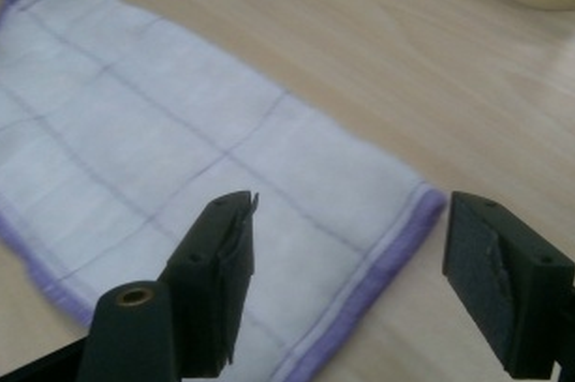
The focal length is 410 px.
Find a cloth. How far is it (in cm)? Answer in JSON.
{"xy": [96, 122], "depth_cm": 21.3}
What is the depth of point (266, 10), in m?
0.249
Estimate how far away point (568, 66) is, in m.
0.207
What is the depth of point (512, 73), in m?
0.207
